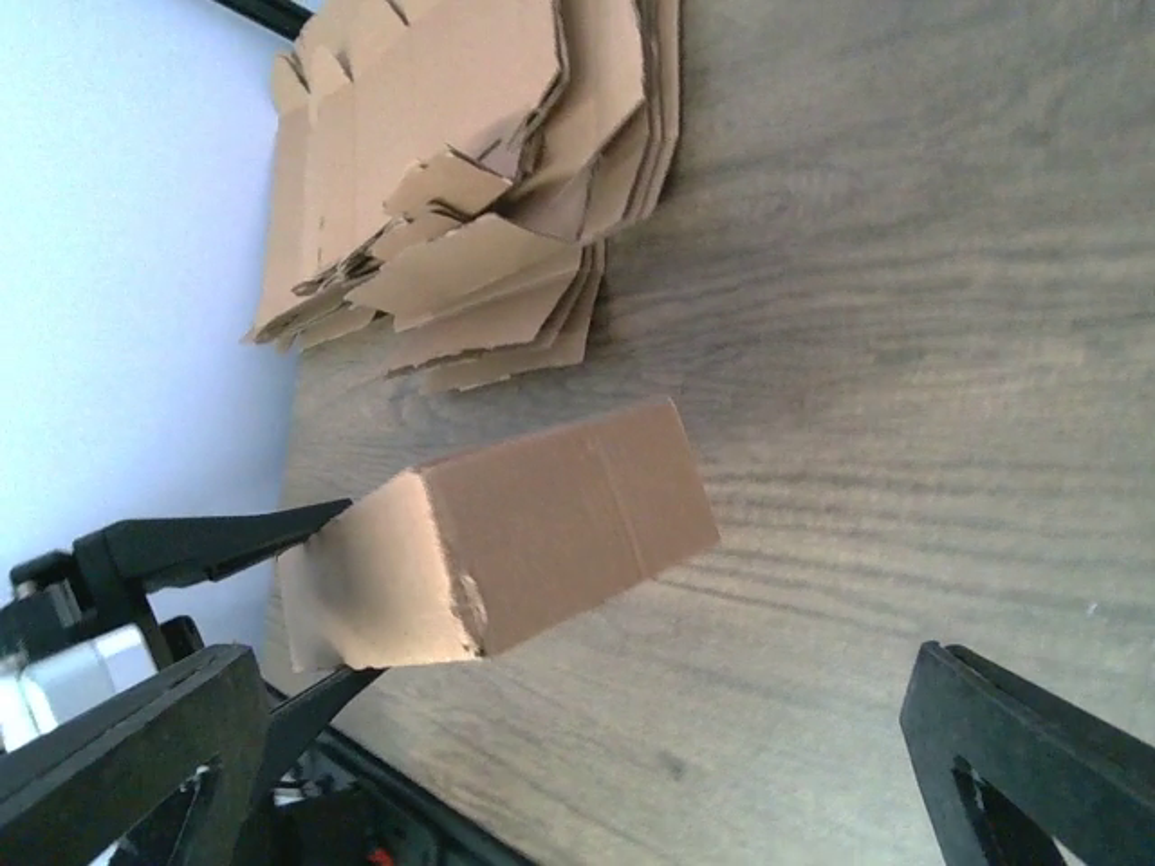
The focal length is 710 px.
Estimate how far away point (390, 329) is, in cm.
61.2
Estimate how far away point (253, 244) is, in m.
0.782
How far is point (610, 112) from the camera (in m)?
0.411
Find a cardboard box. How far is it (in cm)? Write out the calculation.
Pixel: (488, 545)
Endpoints: (460, 453), (520, 643)
Apparent span = √((520 − 460)² + (643 − 453)²) = 199 px
True span ≈ 5.1 cm
Depth = focal length × true span / apparent span = 710 × 5.1 / 199 = 18.2 cm
